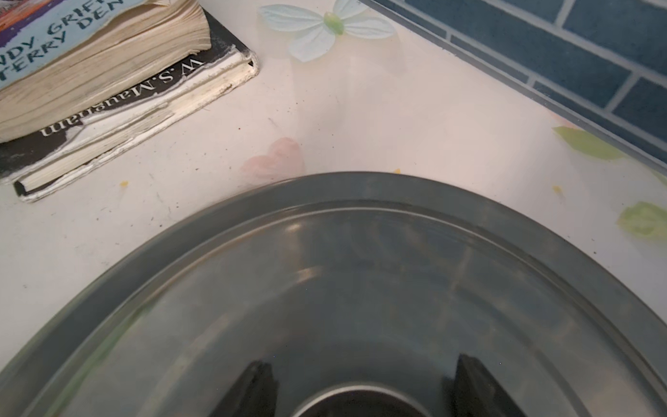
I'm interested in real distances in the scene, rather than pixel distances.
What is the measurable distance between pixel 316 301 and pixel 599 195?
16.0cm

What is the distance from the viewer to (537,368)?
11.9 cm

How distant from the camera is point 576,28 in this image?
8.68 inches

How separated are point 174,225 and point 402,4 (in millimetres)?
306

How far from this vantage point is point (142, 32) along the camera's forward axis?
0.187m

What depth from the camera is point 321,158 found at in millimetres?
191

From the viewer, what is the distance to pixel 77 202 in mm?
193

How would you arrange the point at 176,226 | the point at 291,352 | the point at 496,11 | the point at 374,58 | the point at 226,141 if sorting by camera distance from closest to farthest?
the point at 291,352
the point at 176,226
the point at 226,141
the point at 374,58
the point at 496,11

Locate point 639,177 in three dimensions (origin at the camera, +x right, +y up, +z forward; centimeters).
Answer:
(17.2, 1.6, 17.0)

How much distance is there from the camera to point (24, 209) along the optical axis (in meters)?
0.195

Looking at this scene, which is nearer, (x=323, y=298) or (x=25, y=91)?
(x=323, y=298)

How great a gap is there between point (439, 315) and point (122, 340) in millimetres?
128

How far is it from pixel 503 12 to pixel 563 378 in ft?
0.852

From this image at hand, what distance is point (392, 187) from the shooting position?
0.170 metres

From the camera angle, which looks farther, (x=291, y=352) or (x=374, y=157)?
(x=374, y=157)

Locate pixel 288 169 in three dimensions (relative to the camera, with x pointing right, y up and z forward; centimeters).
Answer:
(-2.5, 2.2, 18.9)

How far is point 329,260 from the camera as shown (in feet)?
0.481
